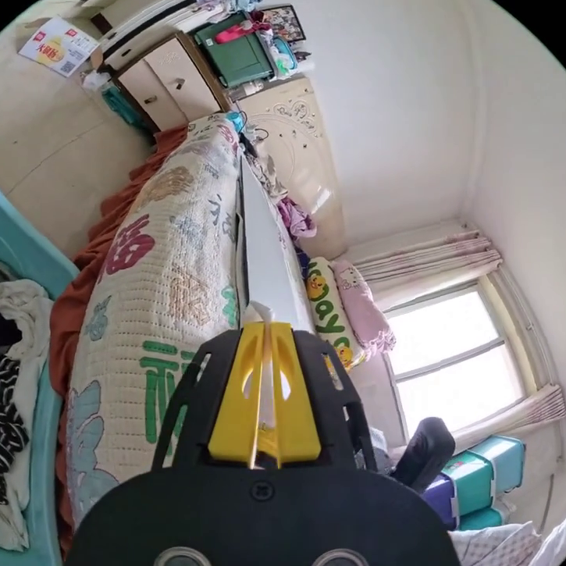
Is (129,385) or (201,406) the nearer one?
(201,406)

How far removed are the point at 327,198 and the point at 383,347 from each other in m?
1.658

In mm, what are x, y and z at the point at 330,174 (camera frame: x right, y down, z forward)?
(501, -1139, 2157)

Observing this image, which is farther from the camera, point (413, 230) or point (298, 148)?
point (413, 230)

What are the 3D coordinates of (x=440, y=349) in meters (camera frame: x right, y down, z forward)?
(1.923, 0.717, 2.189)

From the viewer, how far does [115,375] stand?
0.565 feet

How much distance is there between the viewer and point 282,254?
115.9cm

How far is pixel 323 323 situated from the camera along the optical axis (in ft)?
5.905

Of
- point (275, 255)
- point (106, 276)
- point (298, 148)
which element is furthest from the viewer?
point (298, 148)

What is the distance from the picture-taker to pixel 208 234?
44.3 centimetres

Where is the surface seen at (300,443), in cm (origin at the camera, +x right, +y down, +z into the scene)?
(0.6, 5.0, 5.7)

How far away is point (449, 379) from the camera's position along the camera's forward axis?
1951 mm

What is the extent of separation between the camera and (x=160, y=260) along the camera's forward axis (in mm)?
290

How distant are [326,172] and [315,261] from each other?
940 mm

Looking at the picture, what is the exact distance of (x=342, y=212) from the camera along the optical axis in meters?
2.616

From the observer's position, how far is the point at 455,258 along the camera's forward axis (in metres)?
2.321

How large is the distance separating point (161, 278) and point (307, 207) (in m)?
2.292

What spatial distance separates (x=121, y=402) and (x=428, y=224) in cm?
363.5

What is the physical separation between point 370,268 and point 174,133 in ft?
8.040

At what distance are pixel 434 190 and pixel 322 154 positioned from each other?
1.602 m

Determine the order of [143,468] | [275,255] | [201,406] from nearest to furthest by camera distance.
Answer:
[201,406] < [143,468] < [275,255]

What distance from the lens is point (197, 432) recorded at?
5.6 centimetres
